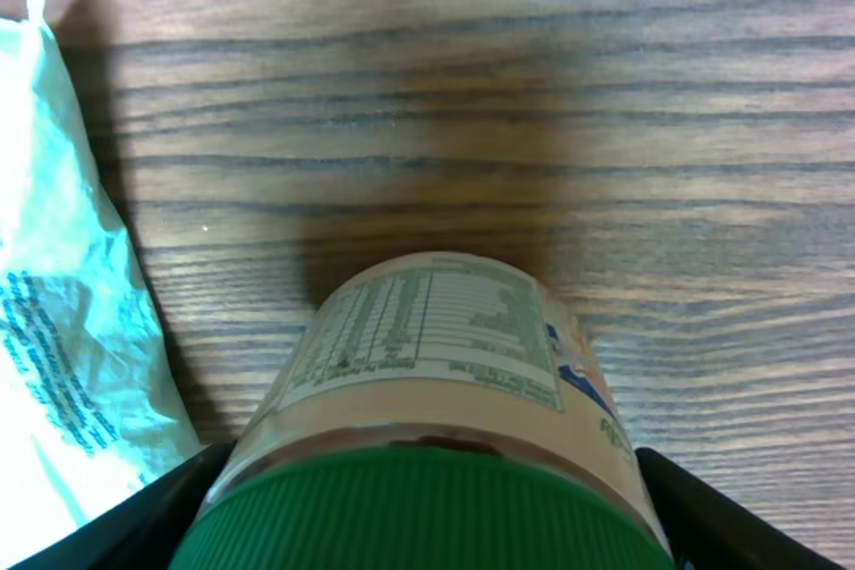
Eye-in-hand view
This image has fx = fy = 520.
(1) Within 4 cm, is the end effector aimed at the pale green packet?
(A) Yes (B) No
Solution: (B)
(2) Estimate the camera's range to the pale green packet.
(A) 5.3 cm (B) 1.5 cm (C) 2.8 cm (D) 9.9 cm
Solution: (D)
